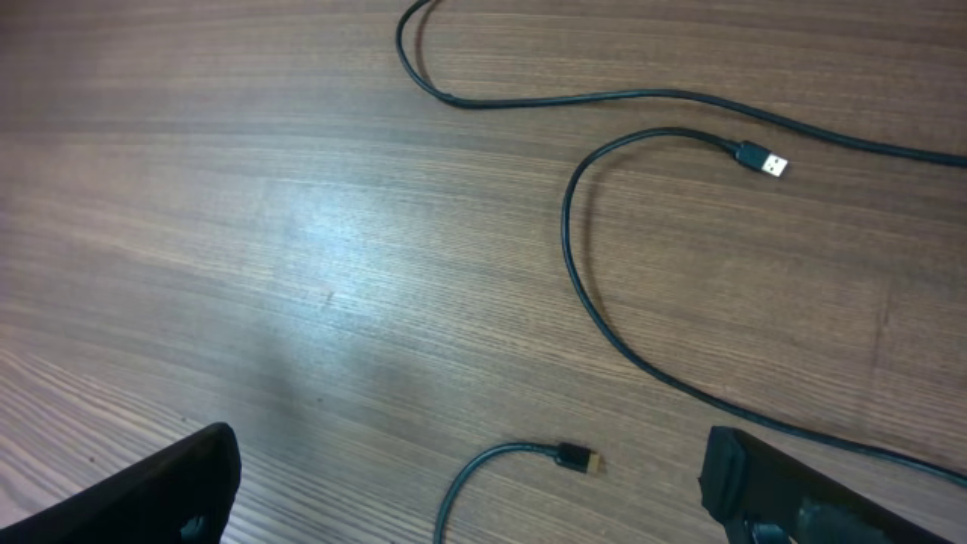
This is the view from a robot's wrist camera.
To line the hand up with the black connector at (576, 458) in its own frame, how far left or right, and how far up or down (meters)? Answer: 0.063m to the right; 0.172m down
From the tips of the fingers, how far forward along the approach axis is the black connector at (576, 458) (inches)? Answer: 6.6in
